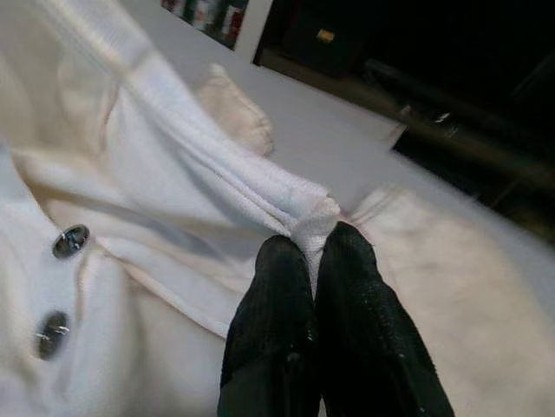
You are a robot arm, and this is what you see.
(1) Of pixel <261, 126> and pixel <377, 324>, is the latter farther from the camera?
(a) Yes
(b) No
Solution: (b)
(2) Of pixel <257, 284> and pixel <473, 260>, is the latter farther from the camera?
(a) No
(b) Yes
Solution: (b)
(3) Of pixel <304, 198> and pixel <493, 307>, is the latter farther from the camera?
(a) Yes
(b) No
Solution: (a)
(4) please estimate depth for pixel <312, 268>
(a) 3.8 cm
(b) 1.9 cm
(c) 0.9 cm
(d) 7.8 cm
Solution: (d)
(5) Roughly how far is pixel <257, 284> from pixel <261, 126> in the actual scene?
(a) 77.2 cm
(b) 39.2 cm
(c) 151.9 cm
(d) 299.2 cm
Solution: (b)
